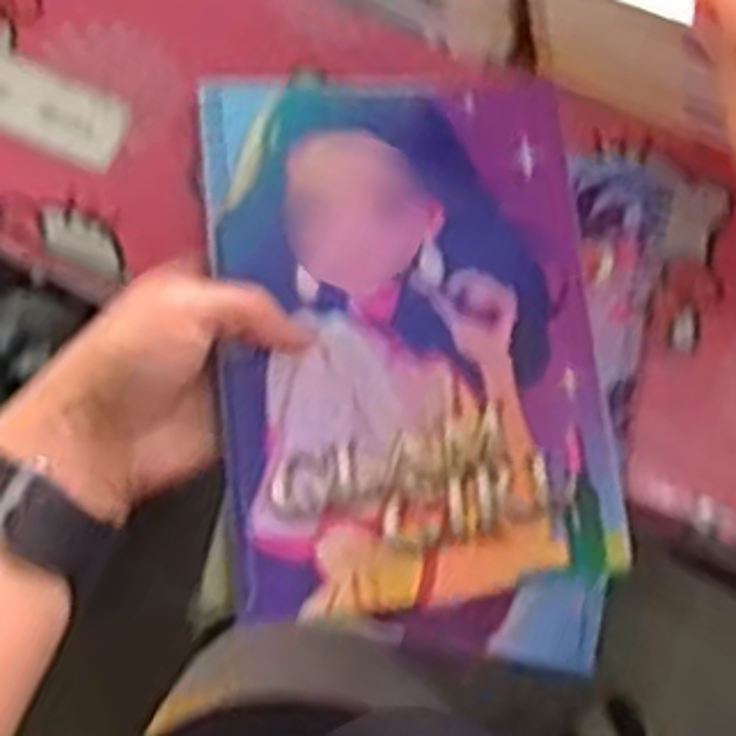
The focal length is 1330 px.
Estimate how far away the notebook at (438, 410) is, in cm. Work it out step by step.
Edge pixels: (385, 83), (427, 647)
Real size ≈ 21.6 cm
Apparent size = √((427 - 385)² + (647 - 83)²) = 566 px
Distance from the camera = focal length × real size / apparent size = 1330 × 21.6 / 566 = 50.8 cm
